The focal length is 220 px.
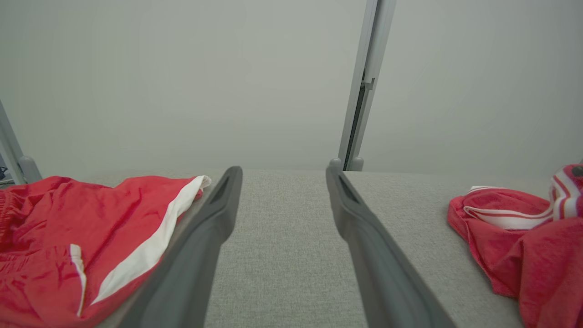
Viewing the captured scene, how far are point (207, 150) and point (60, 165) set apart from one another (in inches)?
21.17

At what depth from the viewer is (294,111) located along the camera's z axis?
69.9 centimetres

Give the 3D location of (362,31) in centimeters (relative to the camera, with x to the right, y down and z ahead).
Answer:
(19.1, -39.2, 60.3)

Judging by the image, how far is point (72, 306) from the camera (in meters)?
0.155

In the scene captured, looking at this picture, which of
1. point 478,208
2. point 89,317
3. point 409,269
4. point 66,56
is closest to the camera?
point 409,269

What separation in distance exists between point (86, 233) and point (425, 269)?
0.364 metres

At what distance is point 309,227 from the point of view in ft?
0.925

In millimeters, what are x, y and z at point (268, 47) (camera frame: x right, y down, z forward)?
(-70, -348, 609)

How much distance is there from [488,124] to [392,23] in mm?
512

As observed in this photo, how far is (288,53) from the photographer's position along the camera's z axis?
619 mm

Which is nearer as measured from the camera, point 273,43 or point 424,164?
point 273,43

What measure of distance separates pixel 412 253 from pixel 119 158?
2.928ft

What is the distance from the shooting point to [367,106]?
0.719 metres

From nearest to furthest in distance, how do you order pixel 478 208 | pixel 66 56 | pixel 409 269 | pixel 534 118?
pixel 409 269
pixel 478 208
pixel 66 56
pixel 534 118

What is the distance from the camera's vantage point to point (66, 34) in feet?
1.829

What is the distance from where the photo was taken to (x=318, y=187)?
1.253 feet

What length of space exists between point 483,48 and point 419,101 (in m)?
0.233

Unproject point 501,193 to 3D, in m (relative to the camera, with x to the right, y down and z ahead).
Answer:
(0.275, 0.028, 0.281)

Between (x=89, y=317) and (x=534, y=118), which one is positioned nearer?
(x=89, y=317)

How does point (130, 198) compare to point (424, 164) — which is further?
point (424, 164)

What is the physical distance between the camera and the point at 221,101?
0.671 metres

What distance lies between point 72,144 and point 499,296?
3.584 ft

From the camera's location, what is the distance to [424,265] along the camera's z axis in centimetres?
24.2
